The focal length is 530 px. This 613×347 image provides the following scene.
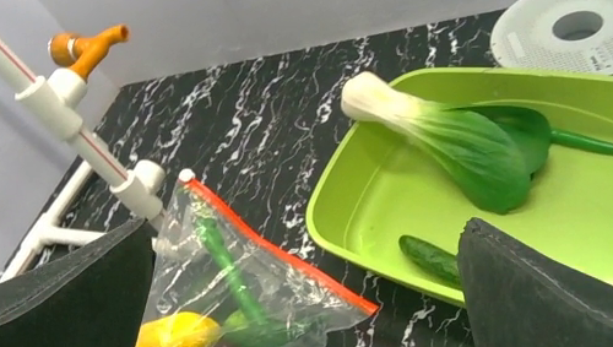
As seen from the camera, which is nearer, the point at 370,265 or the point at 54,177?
the point at 370,265

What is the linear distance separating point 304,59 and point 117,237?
0.857m

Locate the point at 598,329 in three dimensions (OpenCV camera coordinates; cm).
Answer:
(4.3, 2.3, 7.7)

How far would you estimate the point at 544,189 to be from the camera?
57.4cm

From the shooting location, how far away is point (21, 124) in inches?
40.18

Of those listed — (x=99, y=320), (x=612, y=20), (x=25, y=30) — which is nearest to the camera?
(x=99, y=320)

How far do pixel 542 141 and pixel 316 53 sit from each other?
18.76 inches

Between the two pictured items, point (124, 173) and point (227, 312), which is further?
point (124, 173)

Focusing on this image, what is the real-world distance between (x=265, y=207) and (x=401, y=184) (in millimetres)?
200

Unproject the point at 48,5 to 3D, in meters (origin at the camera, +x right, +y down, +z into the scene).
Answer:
(-0.526, -0.343, 1.074)

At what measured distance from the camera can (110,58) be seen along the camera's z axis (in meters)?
1.155

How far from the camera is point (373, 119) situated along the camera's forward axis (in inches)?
24.49

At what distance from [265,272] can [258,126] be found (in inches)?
14.96

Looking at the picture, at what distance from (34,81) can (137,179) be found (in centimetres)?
16.1

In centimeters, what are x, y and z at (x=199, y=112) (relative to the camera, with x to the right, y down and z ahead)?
(-20.0, -11.5, 99.4)

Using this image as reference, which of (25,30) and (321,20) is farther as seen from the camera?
(25,30)

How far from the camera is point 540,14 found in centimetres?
66.0

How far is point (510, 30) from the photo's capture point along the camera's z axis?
2.188 ft

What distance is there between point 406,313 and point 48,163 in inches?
32.36

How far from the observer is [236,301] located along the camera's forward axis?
53.1 cm

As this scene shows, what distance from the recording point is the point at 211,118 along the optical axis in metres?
0.958

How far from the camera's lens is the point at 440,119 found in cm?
59.0

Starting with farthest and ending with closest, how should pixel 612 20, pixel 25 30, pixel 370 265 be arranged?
pixel 25 30 > pixel 612 20 > pixel 370 265
